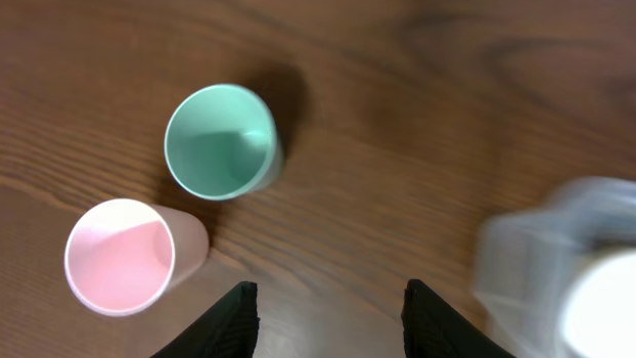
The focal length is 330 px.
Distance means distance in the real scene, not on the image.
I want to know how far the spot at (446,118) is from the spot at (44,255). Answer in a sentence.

The distance separating the spot at (446,118) and the spot at (44,255) is roughly 40.0 cm.

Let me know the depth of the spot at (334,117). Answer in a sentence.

The distance from the camera to the spot at (334,117) comes out to 30.7 cm.

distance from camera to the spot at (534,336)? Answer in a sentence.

The image puts the spot at (534,336) at a depth of 27.3 cm.

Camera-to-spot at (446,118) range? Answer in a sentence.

The camera is separated from the spot at (446,118) by 29.9 cm.

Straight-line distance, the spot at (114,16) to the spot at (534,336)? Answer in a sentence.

Measured point to point, the spot at (114,16) and the spot at (534,336) are 49.4 cm apart.

